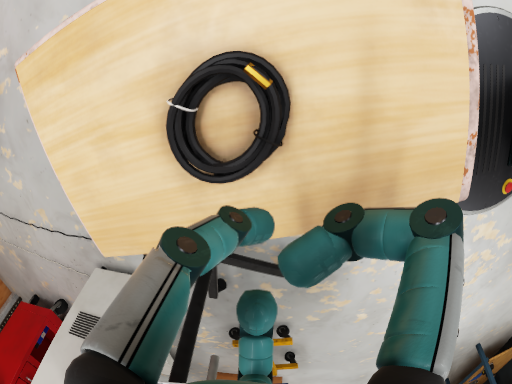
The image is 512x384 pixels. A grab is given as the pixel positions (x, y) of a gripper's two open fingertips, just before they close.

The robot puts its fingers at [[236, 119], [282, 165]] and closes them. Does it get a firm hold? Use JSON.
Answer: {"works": true}

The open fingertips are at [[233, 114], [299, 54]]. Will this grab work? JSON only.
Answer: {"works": true}

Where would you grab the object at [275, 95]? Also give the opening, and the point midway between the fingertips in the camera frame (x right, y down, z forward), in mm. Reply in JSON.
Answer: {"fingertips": [[178, 51], [224, 120]], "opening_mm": 67, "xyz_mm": [-42, -82, 188]}

